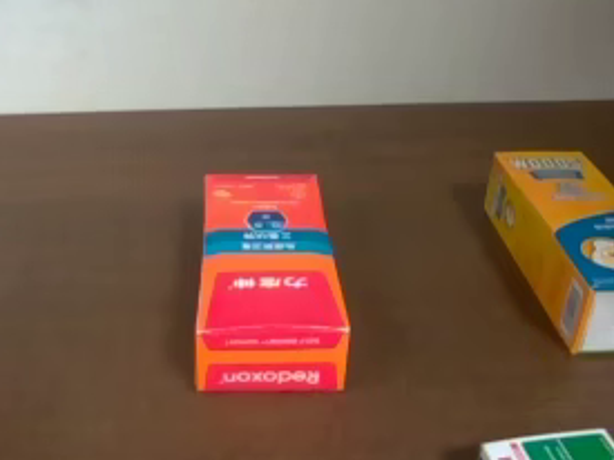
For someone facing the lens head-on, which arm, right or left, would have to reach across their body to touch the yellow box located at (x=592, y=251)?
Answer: right
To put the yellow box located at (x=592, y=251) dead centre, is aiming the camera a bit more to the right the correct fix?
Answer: yes
